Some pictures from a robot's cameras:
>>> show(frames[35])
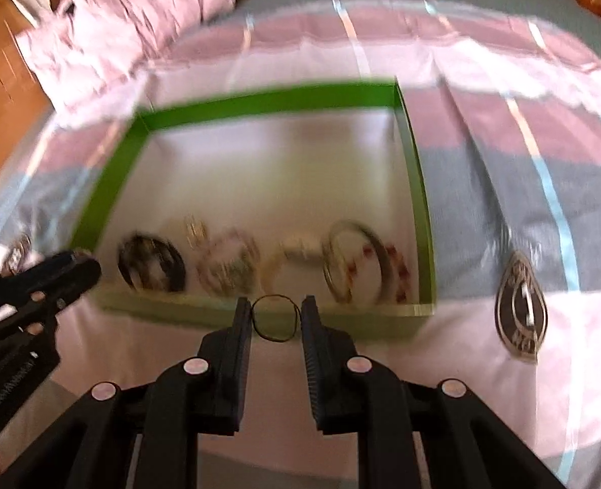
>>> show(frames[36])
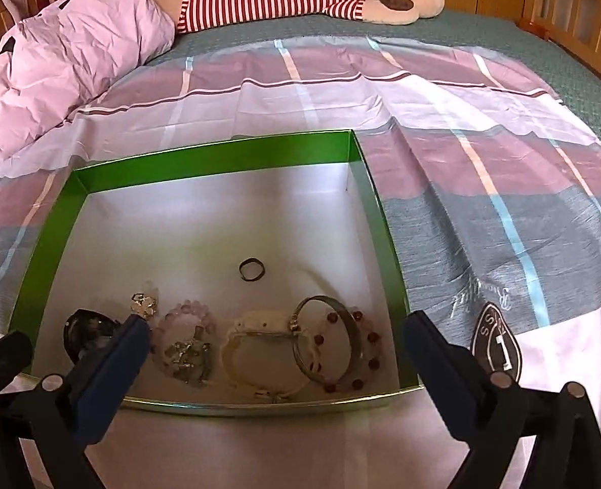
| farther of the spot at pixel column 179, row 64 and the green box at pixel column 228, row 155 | the spot at pixel column 179, row 64 |
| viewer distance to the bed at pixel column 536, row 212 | 27.9 cm |
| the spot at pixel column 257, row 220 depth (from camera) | 28.7 cm |
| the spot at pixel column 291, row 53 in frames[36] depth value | 53.4 cm |
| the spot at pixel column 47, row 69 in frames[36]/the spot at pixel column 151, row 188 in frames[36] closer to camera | the spot at pixel column 151, row 188 in frames[36] |
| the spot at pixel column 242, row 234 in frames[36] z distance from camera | 28.0 cm |
